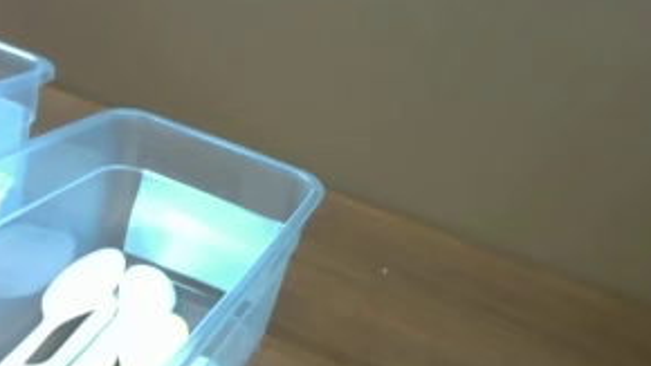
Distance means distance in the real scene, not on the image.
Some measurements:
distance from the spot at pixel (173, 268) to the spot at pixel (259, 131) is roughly 229 millimetres
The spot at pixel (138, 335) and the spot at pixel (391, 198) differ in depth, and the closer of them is the spot at pixel (138, 335).
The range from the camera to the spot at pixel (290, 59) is 619 millimetres.
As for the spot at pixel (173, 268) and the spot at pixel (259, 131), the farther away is the spot at pixel (259, 131).
